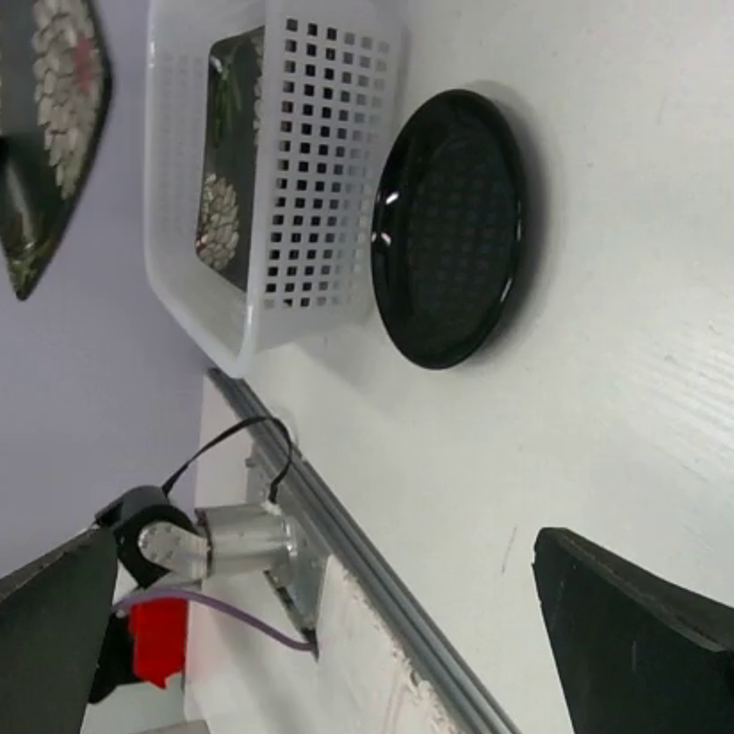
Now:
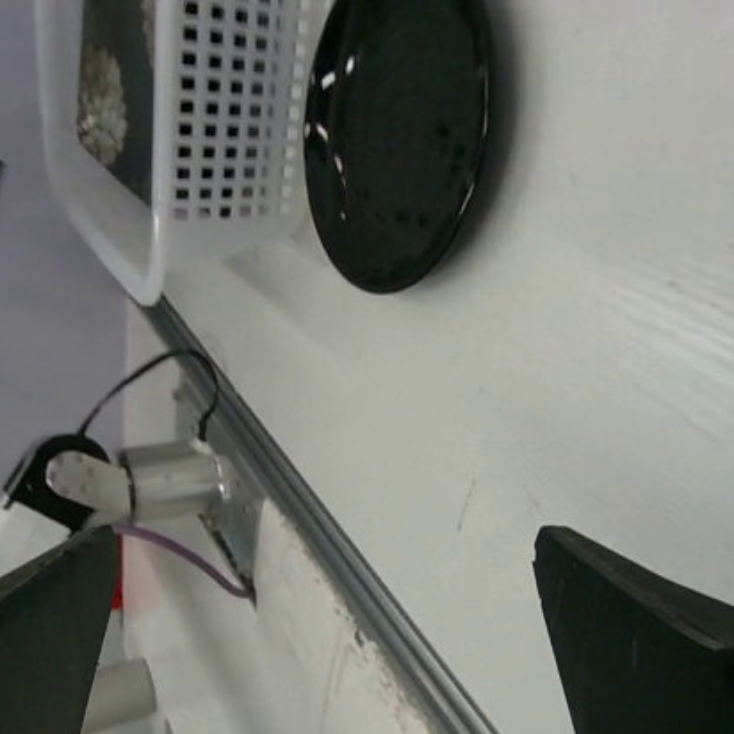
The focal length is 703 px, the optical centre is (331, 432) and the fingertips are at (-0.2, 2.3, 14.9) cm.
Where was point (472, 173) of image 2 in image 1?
[509, 271]
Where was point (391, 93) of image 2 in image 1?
[443, 207]
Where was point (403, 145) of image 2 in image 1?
[453, 248]
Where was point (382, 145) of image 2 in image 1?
[435, 247]
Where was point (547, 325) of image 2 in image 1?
[572, 393]
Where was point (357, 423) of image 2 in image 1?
[414, 482]
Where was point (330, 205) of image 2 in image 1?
[392, 296]
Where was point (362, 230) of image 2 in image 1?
[419, 317]
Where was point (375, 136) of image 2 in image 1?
[429, 240]
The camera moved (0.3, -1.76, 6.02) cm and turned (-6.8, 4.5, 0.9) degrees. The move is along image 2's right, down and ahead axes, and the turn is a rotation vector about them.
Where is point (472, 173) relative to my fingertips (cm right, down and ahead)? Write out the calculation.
Same point in image 1: (509, 271)
Lens distortion: small
Without the rotation = (509, 271) rotated by (6.8, -4.5, -0.9) degrees = (453, 181)
Shift in x = 453 − 472 = -19 px
Pixels from centre = 453 − 331 = 122 px
Depth = (focal length × move right − pixels from centre × move ahead) ÷ shift = (703 × 0.3 − 122 × 6.02) ÷ (-19) = (210.9 − 734.44) ÷ (-19) = -523.54 ÷ (-19) = 27.6 cm
Right of the camera = (x − centre x) × depth ÷ focal length = (472 − 331) × 27.6 ÷ 703 = 5.5 cm
Down from the camera = (y − centre y) × depth ÷ focal length = (173 − 432) × 27.6 ÷ 703 = -10.2 cm
Offset = (right, down, depth) − fingertips = (5.5, -10.2, 27.6) − (-0.2, 2.3, 14.9) = (5.7, -12.5, 12.7) cm
Would the fingertips close on that exact spot? no
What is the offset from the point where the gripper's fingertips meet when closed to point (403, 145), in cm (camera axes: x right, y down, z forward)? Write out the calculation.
Same point in image 1: (453, 248)
Lens distortion: small, but the parallax is too slight for a reliable depth
Depth by eye ≈ 32.0 cm
Right of the camera = (x − centre x) × depth ÷ focal length = (403 − 331) × 32.0 ÷ 703 = 3.3 cm
Down from the camera = (y − centre y) × depth ÷ focal length = (145 − 432) × 32.0 ÷ 703 = -13.1 cm
Offset = (right, down, depth) − fingertips = (3.3, -13.1, 32.0) − (-0.2, 2.3, 14.9) = (3.5, -15.4, 17.1) cm
Would the fingertips close on that exact spot? no
